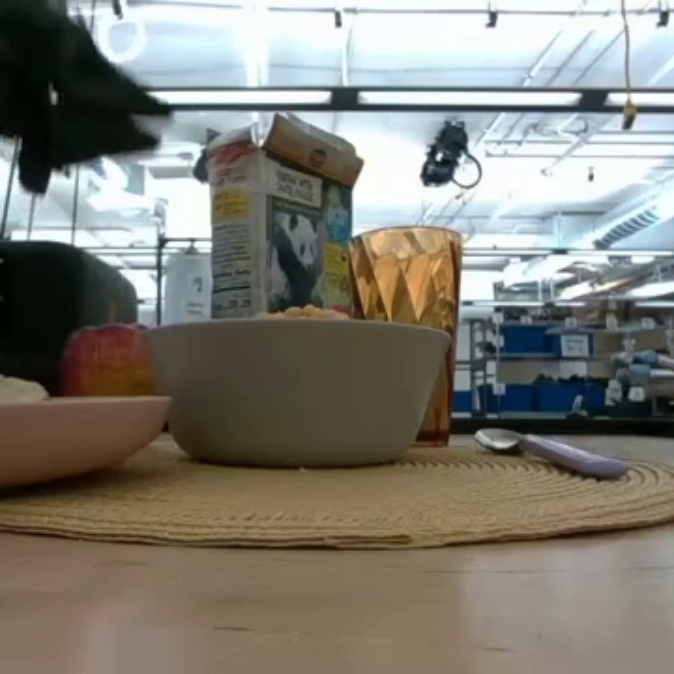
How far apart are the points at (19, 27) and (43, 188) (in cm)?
15.7
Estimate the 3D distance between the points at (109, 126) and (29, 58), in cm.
10.2
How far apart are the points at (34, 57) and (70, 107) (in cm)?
4.4
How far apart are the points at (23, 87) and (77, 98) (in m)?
0.055
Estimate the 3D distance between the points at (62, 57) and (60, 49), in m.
0.006
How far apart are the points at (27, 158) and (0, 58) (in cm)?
8.9
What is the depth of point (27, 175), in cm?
43.7
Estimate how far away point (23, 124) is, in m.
0.409
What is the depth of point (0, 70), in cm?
36.5
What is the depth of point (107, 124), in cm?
42.9
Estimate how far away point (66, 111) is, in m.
0.371
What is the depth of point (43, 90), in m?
0.391
